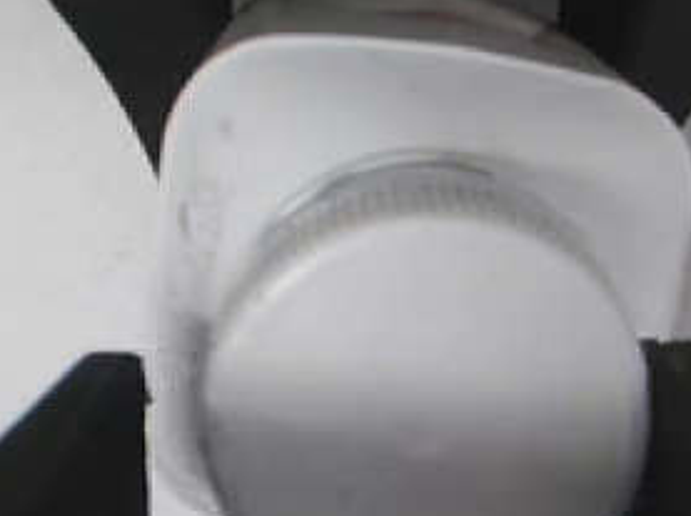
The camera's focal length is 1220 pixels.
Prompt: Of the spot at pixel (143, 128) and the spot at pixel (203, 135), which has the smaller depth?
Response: the spot at pixel (203, 135)

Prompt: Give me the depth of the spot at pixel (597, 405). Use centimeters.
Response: 10.2 cm

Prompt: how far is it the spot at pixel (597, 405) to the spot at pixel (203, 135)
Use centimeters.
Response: 4.8 cm

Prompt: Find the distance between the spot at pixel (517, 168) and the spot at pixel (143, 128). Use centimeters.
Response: 6.9 cm

